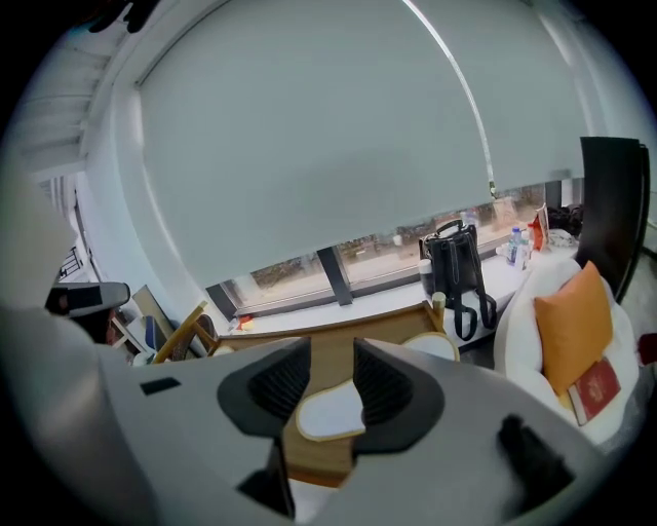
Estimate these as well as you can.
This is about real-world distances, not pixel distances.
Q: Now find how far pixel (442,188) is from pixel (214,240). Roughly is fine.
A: 1.10 m
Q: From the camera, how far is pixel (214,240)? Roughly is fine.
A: 0.70 m
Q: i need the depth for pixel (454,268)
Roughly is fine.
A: 0.52 m
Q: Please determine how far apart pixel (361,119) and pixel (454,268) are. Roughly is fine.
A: 0.66 m
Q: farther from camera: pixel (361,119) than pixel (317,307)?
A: no
